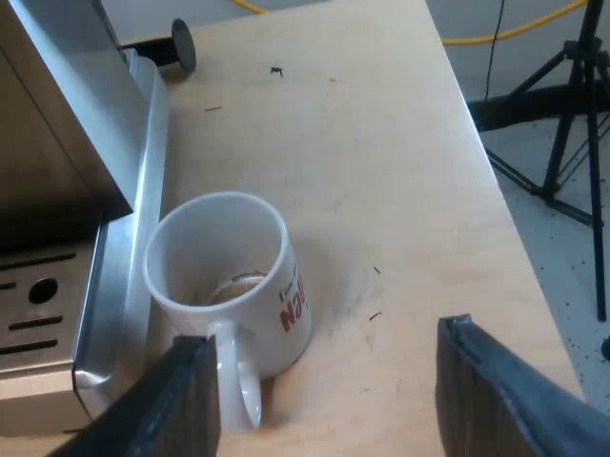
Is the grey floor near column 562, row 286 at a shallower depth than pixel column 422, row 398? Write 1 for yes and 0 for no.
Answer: 0
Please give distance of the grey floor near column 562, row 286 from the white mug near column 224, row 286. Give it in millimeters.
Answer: 1007 mm
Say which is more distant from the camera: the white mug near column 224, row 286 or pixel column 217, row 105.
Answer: Pixel column 217, row 105
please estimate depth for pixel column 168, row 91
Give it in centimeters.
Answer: 52.9 cm
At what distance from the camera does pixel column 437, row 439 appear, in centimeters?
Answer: 33.3 cm
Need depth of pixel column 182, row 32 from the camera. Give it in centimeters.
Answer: 56.6 cm
